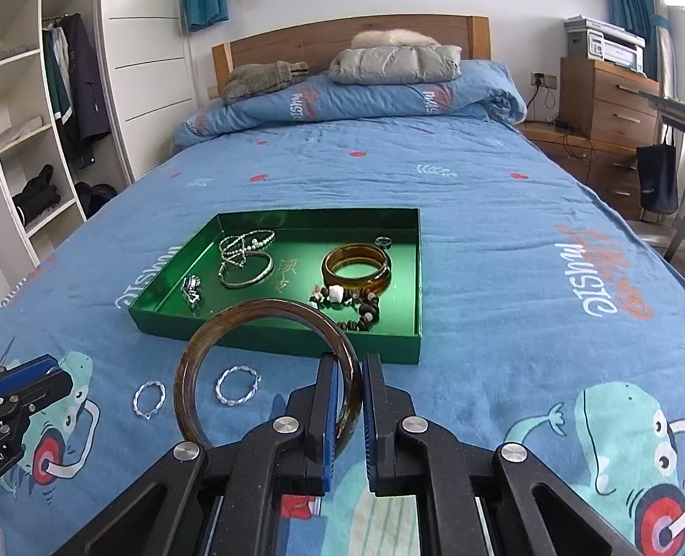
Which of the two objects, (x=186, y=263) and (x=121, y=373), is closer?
(x=121, y=373)

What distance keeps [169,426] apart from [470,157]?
784 mm

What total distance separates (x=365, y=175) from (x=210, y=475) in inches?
24.43

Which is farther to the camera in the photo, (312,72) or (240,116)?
(312,72)

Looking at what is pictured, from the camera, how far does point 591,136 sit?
1116 millimetres

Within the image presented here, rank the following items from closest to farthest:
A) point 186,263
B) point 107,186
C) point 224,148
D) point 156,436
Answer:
point 156,436 < point 186,263 < point 224,148 < point 107,186

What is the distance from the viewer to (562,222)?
40.5 cm

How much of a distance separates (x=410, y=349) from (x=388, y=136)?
0.814 meters

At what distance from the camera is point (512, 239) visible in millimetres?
379

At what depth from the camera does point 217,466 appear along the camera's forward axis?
6.4 centimetres

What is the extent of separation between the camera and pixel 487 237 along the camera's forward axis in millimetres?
390

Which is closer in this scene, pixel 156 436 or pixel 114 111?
pixel 156 436

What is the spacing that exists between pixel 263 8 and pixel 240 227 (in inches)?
68.18

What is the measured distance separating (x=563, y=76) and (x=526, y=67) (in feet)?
0.764

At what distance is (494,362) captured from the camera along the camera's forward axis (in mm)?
238

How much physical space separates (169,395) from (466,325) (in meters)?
0.276

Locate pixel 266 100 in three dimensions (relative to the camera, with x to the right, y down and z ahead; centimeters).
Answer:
(-33.1, -76.3, 121.1)

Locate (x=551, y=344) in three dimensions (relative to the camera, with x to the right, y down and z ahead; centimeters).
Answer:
(18.5, 5.9, 23.8)

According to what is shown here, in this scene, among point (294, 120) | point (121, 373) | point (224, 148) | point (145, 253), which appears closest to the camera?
point (121, 373)

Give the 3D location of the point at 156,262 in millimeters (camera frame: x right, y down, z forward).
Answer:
(-284, -24, 433)

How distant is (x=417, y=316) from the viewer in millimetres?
258

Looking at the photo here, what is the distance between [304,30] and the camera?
1364 mm

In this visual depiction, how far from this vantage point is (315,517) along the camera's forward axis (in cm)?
16.4
